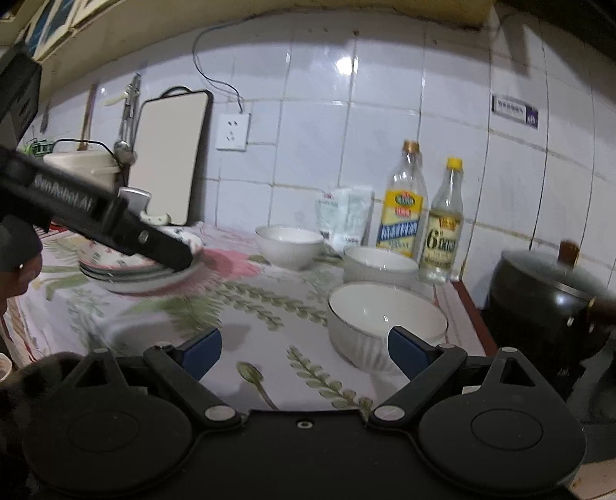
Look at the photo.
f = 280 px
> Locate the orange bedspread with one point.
I can't find the orange bedspread in this picture.
